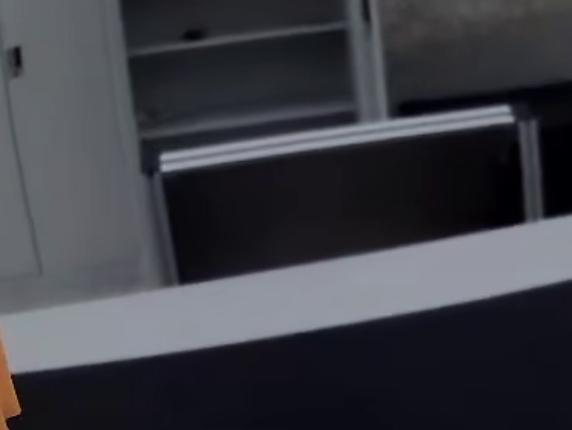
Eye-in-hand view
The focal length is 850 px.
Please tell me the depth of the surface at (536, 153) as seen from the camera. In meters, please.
1.72 m
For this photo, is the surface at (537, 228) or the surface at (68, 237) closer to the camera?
the surface at (537, 228)
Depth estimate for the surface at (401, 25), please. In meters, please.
4.13 m
